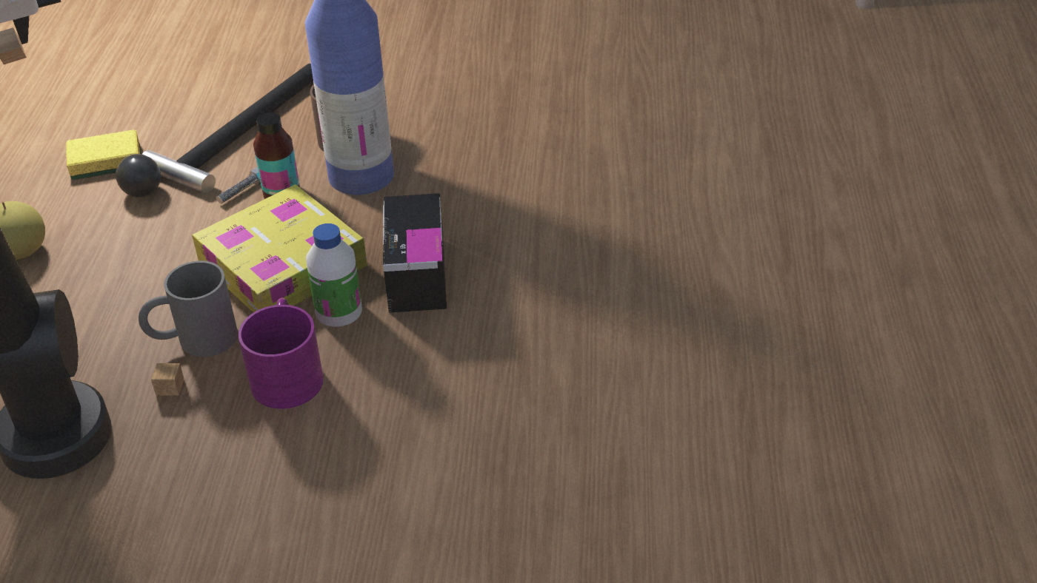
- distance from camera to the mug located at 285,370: 1.30 metres
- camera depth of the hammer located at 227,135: 1.69 metres
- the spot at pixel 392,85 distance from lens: 1.82 metres
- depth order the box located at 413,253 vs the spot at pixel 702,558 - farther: the box located at 413,253
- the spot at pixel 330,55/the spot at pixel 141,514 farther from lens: the spot at pixel 330,55
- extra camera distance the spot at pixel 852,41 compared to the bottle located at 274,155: 0.33 metres
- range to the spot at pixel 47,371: 1.19 metres
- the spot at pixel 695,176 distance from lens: 1.64 metres
